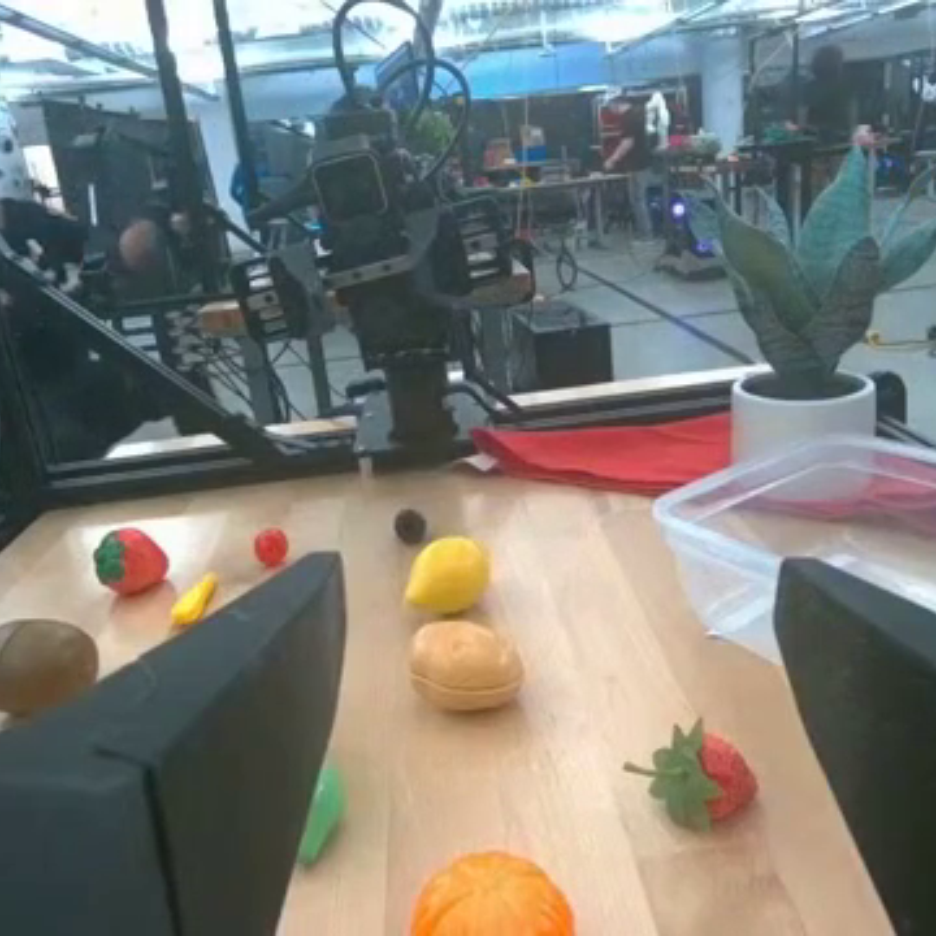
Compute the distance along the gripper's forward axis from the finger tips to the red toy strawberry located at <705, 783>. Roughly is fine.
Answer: 0.16 m
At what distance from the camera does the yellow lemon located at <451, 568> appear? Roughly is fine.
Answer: 0.49 m
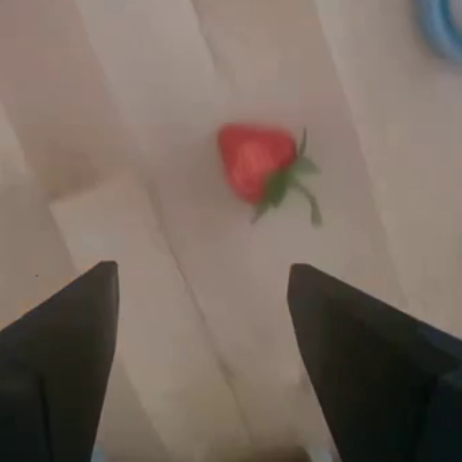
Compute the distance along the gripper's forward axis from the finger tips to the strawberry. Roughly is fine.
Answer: 0.07 m
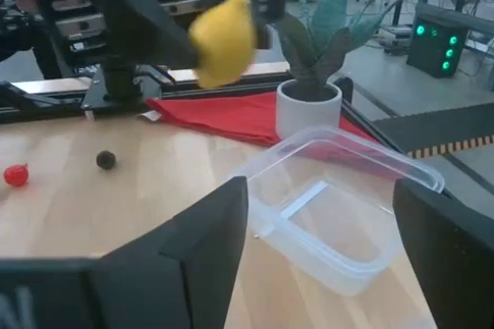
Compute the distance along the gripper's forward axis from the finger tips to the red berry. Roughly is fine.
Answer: 0.26 m
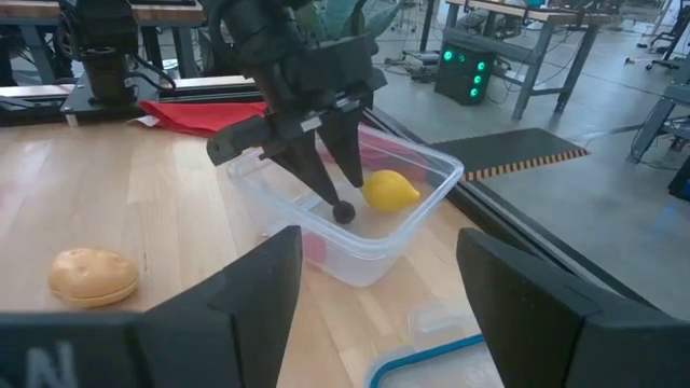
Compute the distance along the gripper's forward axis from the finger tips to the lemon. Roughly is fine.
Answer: 0.24 m
